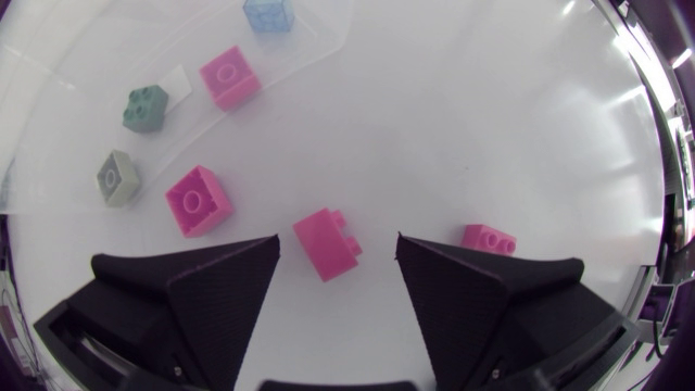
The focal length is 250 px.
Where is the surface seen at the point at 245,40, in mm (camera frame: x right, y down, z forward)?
(-74, -111, 169)

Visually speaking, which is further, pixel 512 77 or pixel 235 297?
pixel 512 77

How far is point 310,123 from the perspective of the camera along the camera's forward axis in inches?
6.08

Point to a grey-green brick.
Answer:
[115, 177]

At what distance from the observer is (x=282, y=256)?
14.0 centimetres

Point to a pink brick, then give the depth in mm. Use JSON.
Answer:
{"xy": [227, 75], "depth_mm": 135}

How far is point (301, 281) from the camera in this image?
0.137 meters

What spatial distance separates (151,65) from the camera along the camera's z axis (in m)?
0.170

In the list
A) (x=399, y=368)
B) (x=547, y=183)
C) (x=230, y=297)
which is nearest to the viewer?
(x=230, y=297)

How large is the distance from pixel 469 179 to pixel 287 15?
17.8cm

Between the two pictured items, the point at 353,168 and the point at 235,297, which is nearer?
the point at 235,297

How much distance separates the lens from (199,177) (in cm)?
12.9

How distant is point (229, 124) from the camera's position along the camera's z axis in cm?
15.6

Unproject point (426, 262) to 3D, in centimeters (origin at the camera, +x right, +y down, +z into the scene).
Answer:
(3.1, 2.9, 7.8)

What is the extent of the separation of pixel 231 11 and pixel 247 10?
0.199 ft

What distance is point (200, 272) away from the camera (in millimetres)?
53

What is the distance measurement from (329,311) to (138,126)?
0.194 m

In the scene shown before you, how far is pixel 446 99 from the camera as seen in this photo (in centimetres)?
15.7

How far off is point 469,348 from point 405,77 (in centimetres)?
16.3
